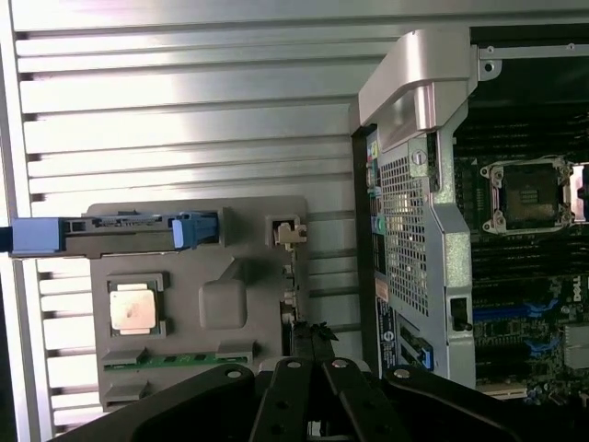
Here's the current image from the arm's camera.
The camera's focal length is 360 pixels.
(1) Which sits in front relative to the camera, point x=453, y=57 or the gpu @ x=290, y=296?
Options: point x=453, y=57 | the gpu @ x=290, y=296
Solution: point x=453, y=57
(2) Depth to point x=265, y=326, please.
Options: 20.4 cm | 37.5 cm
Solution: 37.5 cm
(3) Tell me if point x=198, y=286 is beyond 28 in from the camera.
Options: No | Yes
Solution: No
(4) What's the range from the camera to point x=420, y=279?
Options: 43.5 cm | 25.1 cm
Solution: 25.1 cm
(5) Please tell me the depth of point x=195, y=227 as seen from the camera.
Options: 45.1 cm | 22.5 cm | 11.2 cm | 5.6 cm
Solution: 22.5 cm
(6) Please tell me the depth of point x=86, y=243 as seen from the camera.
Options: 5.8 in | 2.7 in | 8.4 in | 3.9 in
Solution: 8.4 in
